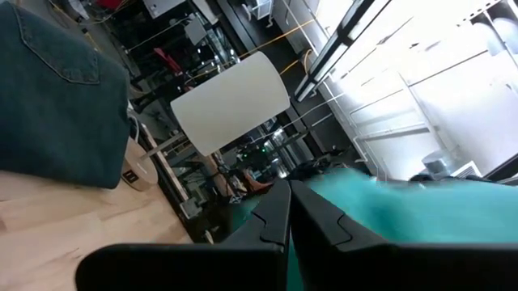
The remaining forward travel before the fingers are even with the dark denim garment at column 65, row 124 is 10.2 inches.
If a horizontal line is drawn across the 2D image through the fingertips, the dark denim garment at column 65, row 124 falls above it.
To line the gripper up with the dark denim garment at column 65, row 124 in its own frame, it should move 11.4 inches left and 1.6 inches down.
